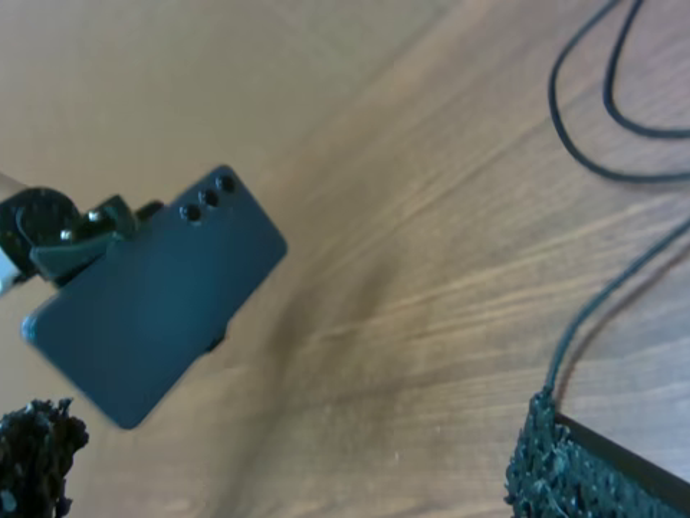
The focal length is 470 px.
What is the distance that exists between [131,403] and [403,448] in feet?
0.70

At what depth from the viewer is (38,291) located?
0.92 meters

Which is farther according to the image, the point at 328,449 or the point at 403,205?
the point at 403,205

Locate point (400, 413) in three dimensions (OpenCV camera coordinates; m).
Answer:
(0.042, 0.121, 0.373)

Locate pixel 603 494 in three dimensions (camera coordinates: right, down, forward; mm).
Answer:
(39, 36, 75)

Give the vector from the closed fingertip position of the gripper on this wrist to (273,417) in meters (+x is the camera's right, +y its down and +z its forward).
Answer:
(-0.068, 0.137, 0.405)

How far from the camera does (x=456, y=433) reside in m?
0.33

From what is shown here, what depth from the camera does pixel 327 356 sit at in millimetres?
474

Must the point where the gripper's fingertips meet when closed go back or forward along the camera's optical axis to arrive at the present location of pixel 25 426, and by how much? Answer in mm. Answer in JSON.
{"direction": "back", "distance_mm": 19}

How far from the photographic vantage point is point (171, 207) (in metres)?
0.26

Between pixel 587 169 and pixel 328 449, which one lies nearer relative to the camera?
pixel 587 169

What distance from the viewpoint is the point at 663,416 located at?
249 millimetres

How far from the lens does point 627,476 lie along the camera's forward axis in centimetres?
7.0

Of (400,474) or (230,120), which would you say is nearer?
(400,474)

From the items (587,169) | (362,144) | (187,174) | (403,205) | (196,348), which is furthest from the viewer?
(187,174)

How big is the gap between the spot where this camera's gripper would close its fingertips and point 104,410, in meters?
0.16

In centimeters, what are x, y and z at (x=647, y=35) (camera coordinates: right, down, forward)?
(21.3, -15.9, 35.1)

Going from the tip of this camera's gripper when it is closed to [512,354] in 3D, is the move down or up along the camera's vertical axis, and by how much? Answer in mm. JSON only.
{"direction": "down", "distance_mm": 29}

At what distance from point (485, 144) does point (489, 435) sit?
0.25m

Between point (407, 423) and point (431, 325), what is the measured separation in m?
0.08

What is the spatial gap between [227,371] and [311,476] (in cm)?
24.8

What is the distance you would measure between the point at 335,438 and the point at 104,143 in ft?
2.27

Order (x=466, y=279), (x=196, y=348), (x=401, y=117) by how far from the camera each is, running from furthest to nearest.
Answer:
(x=401, y=117)
(x=466, y=279)
(x=196, y=348)

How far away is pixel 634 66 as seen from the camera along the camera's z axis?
34.6cm

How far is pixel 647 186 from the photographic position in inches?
11.98

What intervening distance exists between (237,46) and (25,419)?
654mm

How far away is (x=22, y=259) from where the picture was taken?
1.068 feet
